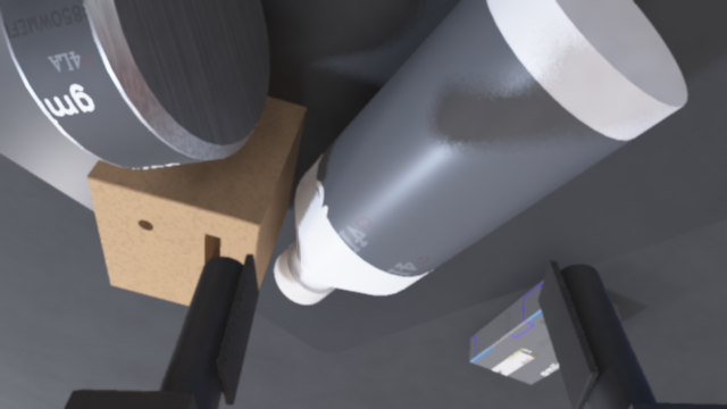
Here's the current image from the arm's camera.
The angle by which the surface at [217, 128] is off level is 90°.
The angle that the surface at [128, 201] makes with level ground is 0°.
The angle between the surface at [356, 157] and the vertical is 27°.
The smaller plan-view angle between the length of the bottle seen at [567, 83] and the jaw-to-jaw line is 57°.
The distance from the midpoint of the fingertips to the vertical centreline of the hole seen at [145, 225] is 11 centimeters.
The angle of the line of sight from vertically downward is 48°.
